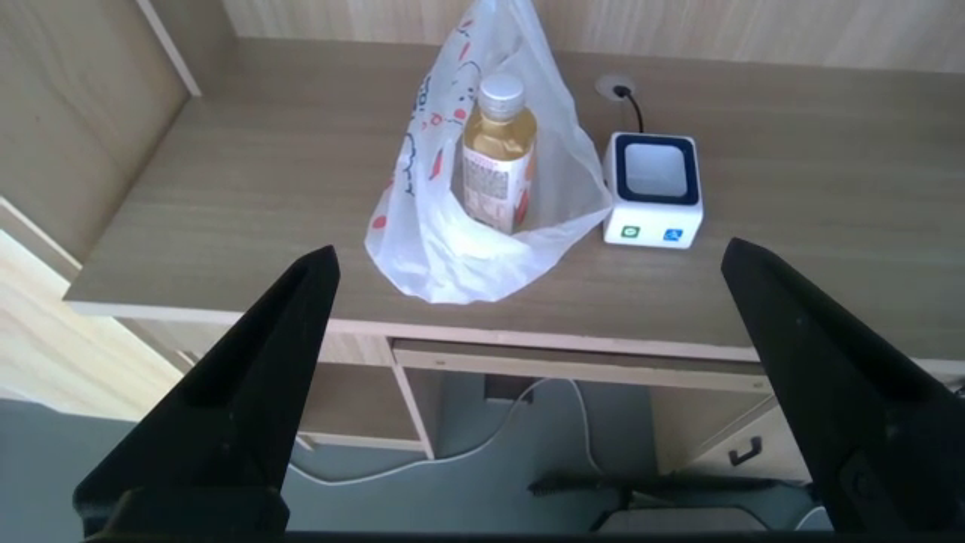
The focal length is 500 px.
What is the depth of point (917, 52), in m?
0.694
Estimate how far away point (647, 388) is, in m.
1.193
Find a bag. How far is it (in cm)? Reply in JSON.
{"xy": [450, 261], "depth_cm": 44.1}
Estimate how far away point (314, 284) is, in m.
0.112
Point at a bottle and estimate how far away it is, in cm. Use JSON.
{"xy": [501, 125], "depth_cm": 42.6}
